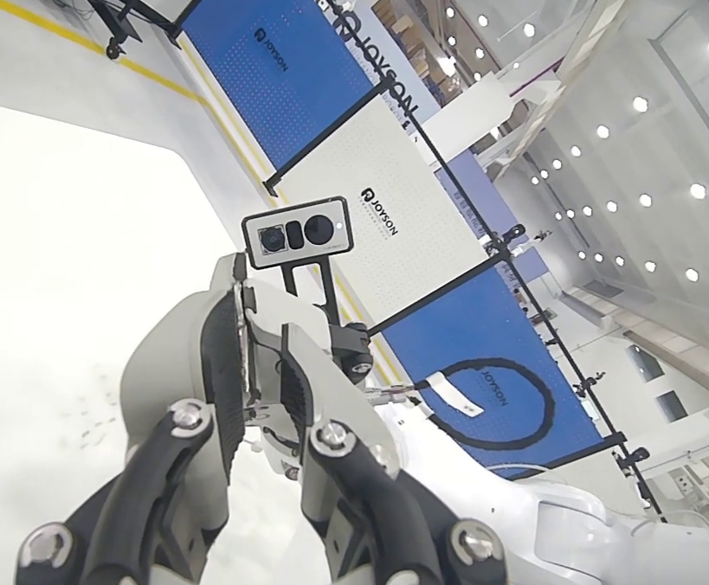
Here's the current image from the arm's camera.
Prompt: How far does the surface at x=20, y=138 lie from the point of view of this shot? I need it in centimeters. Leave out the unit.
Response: 39.8

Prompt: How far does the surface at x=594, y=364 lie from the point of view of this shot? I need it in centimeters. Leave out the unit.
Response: 578.8

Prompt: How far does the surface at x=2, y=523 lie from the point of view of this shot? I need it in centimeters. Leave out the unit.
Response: 21.3

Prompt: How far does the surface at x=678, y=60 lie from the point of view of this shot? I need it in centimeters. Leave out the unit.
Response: 487.9

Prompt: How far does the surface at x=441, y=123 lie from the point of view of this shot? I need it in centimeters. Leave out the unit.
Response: 549.4

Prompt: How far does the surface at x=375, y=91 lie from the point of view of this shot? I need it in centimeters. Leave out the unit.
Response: 302.3

